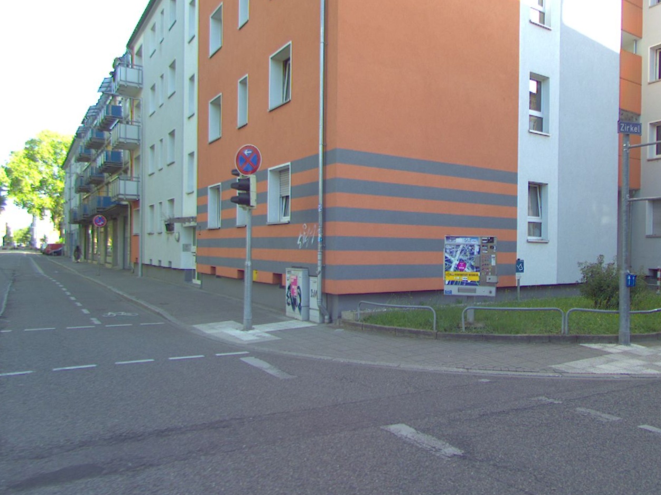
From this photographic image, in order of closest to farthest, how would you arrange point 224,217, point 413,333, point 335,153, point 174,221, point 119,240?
1. point 413,333
2. point 335,153
3. point 224,217
4. point 174,221
5. point 119,240

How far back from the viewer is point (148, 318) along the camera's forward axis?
39.1ft

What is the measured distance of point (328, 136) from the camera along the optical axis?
10690 millimetres

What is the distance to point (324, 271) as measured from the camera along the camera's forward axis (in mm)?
10807

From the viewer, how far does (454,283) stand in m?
9.08

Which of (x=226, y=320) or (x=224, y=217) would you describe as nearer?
(x=226, y=320)

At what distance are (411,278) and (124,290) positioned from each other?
447 inches

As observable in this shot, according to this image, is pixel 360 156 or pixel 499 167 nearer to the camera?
pixel 360 156

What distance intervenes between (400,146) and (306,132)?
2.09m

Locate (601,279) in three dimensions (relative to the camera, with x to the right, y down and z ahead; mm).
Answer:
(5645, 654, 10587)

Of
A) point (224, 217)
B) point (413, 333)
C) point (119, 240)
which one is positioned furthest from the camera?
point (119, 240)

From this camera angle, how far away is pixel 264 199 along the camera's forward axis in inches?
535

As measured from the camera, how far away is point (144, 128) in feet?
88.0

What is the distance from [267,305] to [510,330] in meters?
6.57

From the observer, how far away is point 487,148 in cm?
1252

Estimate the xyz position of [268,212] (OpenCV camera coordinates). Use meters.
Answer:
(-1.55, -0.84, 13.34)

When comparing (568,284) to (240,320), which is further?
(568,284)

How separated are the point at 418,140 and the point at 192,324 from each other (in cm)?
613

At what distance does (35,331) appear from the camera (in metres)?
9.93

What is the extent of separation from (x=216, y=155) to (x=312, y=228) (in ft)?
22.8

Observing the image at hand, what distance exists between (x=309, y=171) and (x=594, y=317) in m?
6.33

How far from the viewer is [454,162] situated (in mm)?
11969

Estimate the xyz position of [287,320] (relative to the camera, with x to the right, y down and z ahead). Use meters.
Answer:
(-0.88, 1.48, 11.05)
